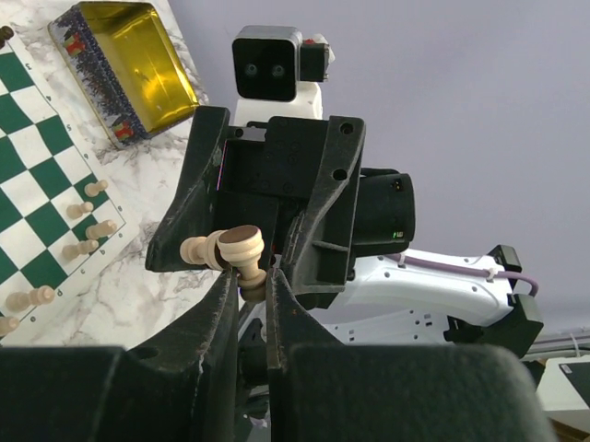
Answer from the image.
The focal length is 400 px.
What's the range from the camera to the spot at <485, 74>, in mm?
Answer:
Approx. 683 millimetres
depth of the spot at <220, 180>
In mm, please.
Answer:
Approx. 246 millimetres
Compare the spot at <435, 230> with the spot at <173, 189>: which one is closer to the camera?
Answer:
The spot at <173, 189>
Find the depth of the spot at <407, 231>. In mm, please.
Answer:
Approx. 311 millimetres
